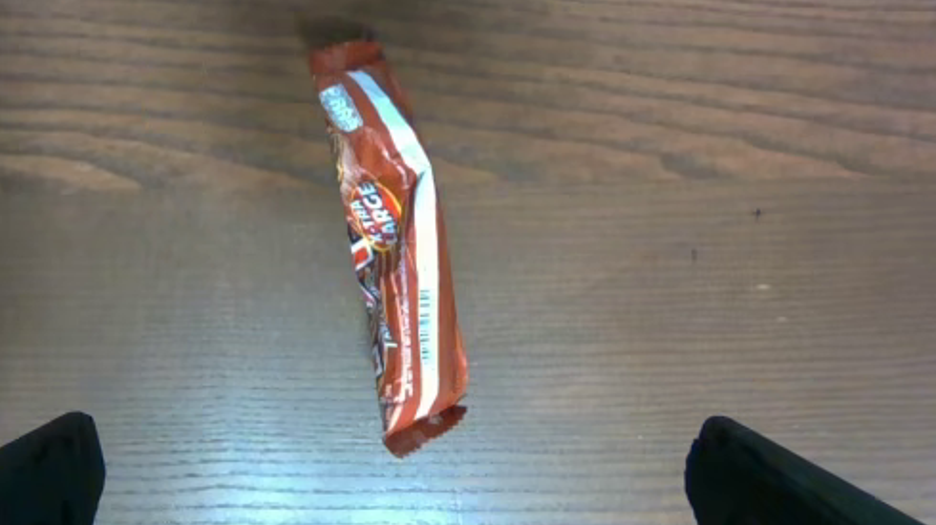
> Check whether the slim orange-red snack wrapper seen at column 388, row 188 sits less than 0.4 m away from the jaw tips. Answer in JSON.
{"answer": true}
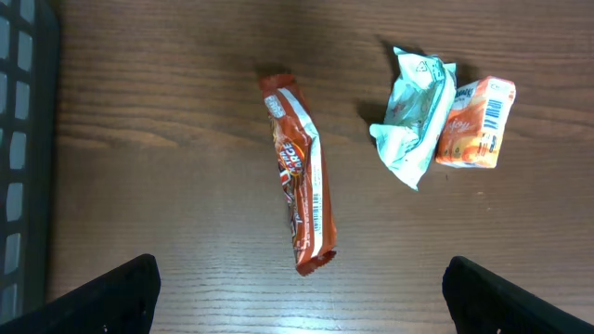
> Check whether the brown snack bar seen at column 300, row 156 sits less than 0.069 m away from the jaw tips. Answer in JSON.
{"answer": false}
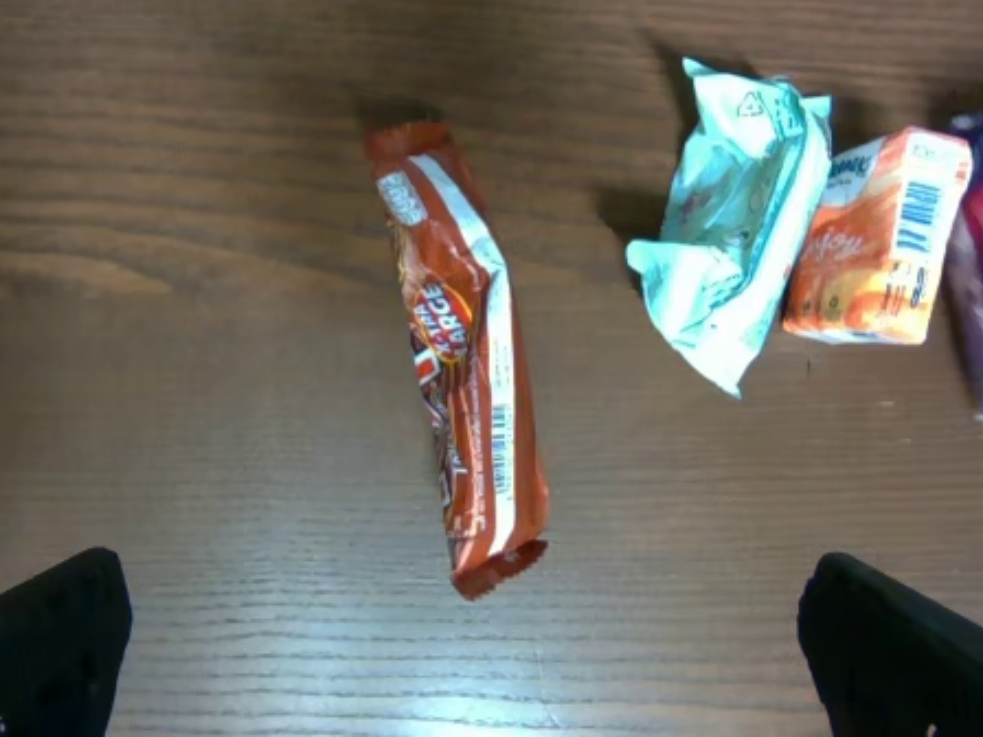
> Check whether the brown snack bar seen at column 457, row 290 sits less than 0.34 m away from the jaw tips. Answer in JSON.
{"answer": true}
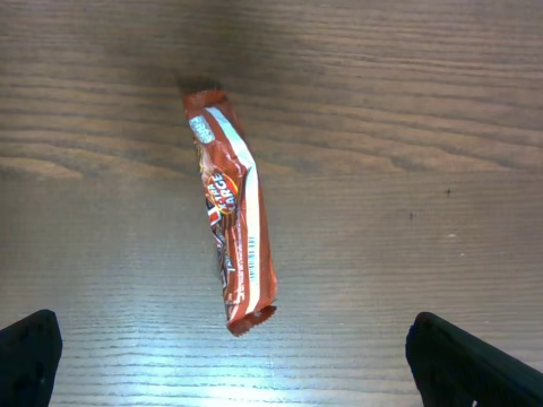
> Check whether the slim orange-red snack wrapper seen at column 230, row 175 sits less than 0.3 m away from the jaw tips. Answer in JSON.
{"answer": true}
